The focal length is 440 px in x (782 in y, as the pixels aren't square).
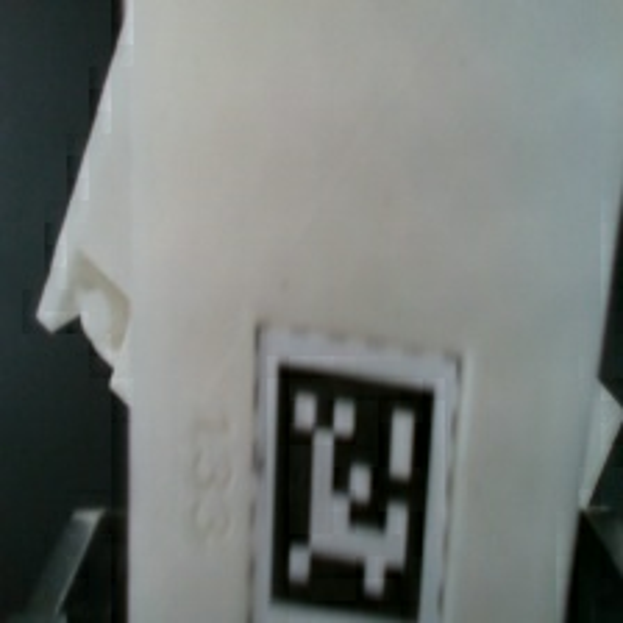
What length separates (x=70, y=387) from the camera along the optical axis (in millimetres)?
227

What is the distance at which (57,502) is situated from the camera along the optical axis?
9.14 inches

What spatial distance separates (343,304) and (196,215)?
0.020 metres

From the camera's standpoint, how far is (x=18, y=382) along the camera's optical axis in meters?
0.226

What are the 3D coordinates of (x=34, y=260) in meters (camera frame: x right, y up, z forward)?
(-0.141, 0.013, 0.222)

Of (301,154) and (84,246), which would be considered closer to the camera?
(301,154)

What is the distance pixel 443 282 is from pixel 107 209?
0.238ft

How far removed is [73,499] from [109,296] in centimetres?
16.8

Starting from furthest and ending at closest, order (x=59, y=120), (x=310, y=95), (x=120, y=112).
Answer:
(x=59, y=120)
(x=120, y=112)
(x=310, y=95)

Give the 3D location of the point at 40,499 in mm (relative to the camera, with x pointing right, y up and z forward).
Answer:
(-145, -57, 232)

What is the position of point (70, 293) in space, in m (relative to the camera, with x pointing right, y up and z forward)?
(-0.054, 0.002, 0.097)

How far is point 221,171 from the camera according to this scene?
5.4 centimetres

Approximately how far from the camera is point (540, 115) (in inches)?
2.09

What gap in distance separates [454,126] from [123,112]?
7.0 centimetres

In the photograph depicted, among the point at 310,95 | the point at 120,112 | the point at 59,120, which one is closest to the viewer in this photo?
the point at 310,95

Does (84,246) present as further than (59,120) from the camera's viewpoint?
No

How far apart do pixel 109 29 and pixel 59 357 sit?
3.80 inches

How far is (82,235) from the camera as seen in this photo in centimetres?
9.5

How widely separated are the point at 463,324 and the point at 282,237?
2.4cm

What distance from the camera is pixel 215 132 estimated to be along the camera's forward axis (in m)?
0.054

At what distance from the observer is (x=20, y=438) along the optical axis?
0.751 ft

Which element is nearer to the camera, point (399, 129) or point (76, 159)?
point (399, 129)

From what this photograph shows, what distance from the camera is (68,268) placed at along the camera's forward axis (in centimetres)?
9.5
